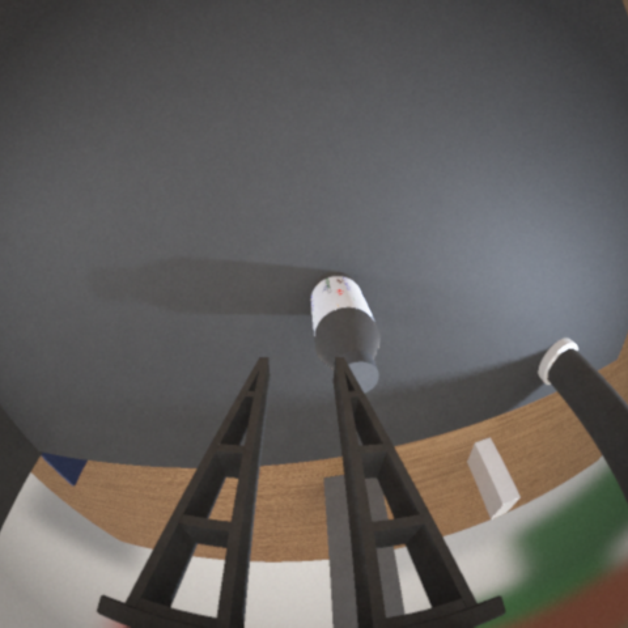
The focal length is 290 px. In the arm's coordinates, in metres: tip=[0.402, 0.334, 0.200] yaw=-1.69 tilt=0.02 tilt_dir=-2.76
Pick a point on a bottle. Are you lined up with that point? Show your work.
Bottle: at (344, 327)
Spot straight below the gripper: (299, 258)
Error right in the image ~ 0.032 m
Error up in the image ~ -0.019 m
Image right, in the arm's axes = (cos(yaw), sin(yaw)) = (cos(-1.69), sin(-1.69)) = (-0.119, -0.993)
Image up, in the arm's axes = (-sin(yaw), cos(yaw)) = (0.993, -0.119)
Move = error right * image right + error up * image up = 0.032 * (-0.119, -0.993) + (-0.019) * (0.993, -0.119) = (-0.023, -0.030) m
Goal = tip + move = (0.402, 0.334) + (-0.023, -0.030) = (0.379, 0.304) m
Length of the move = sqrt((-0.023)**2 + (-0.030)**2) = 0.038 m
Lined up (within 0.02 m)? 0.038 >= 0.02, so no
